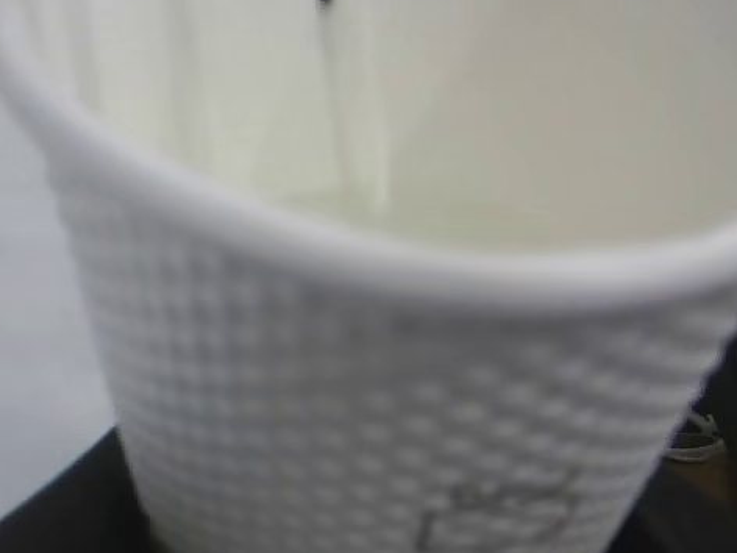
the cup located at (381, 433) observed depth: 6.4 cm
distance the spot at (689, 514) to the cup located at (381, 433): 4.2 cm
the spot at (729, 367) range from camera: 31.6 cm
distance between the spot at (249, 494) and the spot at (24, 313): 34.2 cm
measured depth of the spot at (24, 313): 37.6 cm
